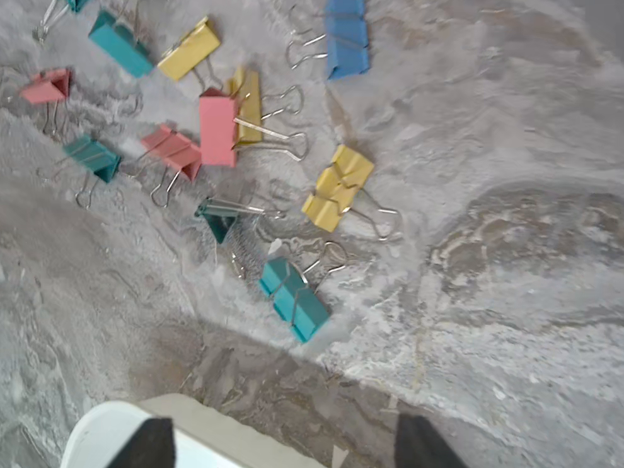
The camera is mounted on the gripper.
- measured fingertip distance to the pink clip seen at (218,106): 9.4 inches
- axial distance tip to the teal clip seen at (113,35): 11.9 inches
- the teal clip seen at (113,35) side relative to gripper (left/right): left
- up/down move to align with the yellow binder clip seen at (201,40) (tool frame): 1.6 inches up
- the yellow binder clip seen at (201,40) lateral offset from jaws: 2.9 inches left
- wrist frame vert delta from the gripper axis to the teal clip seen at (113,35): 1.7 inches up
